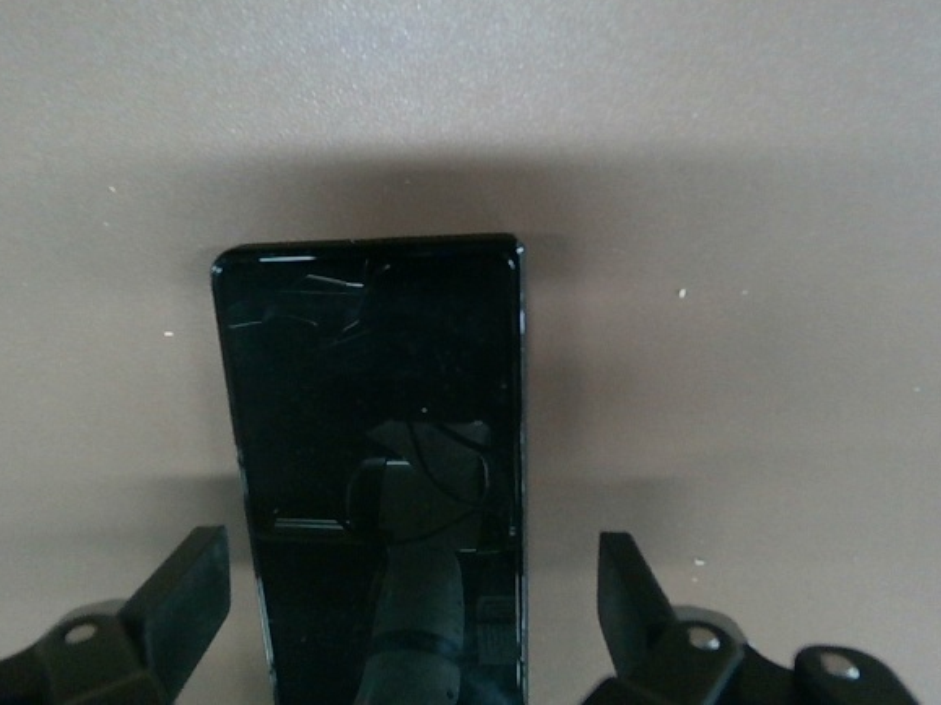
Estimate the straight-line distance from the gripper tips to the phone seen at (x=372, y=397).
48 millimetres
